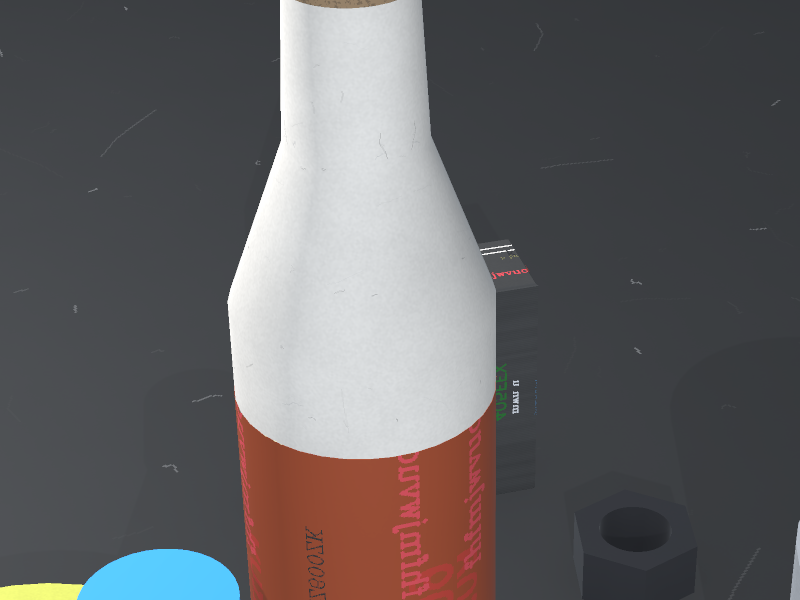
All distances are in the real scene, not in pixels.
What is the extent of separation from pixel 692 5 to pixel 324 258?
1.760 feet

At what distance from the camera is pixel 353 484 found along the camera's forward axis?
0.439 meters

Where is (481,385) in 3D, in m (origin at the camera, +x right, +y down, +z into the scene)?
(0.018, 0.019, 0.444)

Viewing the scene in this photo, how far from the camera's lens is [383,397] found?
0.427 m

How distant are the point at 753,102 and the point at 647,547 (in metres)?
0.303

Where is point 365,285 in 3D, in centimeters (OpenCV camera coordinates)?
(-0.7, -0.3, 41.9)

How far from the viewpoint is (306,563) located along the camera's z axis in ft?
1.492

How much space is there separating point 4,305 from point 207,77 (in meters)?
0.192

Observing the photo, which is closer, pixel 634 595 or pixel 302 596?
pixel 302 596

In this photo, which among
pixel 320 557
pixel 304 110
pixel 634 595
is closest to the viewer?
pixel 304 110

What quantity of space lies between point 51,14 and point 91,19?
20mm

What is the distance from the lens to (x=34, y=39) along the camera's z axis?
2.962 feet

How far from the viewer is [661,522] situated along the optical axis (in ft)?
1.887

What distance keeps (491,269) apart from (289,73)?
7.14 inches

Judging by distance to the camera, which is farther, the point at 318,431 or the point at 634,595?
the point at 634,595

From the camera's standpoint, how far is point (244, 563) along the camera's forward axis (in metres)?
0.586

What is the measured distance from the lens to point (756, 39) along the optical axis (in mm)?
886

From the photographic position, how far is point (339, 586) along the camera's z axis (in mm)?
455

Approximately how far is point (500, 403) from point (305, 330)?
7.01 inches

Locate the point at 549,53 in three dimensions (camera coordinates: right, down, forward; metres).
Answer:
(0.065, -0.108, 0.878)

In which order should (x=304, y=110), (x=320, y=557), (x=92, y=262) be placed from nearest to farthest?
(x=304, y=110) < (x=320, y=557) < (x=92, y=262)

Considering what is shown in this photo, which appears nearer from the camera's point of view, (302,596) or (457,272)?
(457,272)

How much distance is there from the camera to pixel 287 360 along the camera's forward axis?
16.81 inches
